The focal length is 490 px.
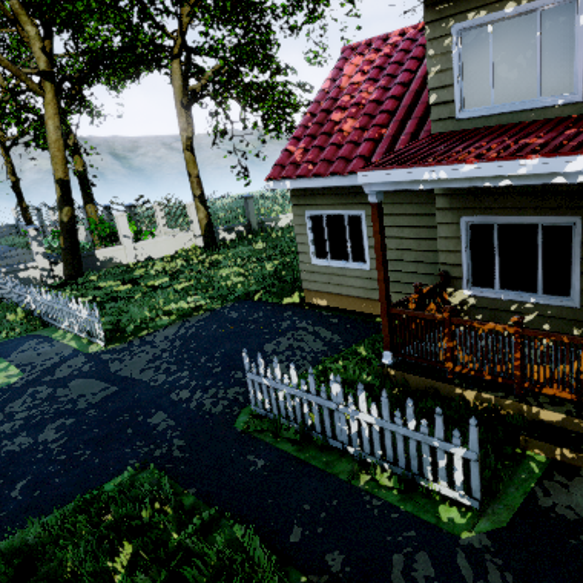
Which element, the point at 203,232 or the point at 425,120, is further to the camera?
the point at 203,232

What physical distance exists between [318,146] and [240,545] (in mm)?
8933

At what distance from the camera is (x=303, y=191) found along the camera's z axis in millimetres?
12368

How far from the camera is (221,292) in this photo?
1507 centimetres

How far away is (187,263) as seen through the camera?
2055 cm

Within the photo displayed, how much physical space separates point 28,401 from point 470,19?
1020 centimetres

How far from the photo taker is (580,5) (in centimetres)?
599

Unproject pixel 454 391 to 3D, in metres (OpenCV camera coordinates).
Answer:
(2.38, 1.45, 6.81)

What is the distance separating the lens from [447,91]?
777 centimetres

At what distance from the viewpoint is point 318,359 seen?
9.42 meters

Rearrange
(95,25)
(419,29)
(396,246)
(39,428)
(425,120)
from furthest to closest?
(95,25)
(419,29)
(396,246)
(425,120)
(39,428)

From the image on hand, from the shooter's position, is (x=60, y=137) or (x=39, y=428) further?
(x=60, y=137)

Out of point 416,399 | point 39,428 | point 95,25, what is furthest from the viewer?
point 95,25

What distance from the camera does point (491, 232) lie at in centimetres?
786

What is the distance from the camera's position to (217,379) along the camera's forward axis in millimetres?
9440

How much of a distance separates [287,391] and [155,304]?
8.34 metres

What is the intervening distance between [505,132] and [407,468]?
15.7ft

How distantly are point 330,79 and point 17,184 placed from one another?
31942 millimetres

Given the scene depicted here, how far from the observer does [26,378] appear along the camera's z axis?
1122 centimetres

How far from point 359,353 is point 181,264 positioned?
505 inches

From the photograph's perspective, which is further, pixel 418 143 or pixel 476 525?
pixel 418 143

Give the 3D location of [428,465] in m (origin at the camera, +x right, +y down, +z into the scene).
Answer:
(1.57, 1.96, 5.36)

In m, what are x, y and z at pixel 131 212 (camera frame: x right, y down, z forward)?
(-8.70, -4.42, 29.06)
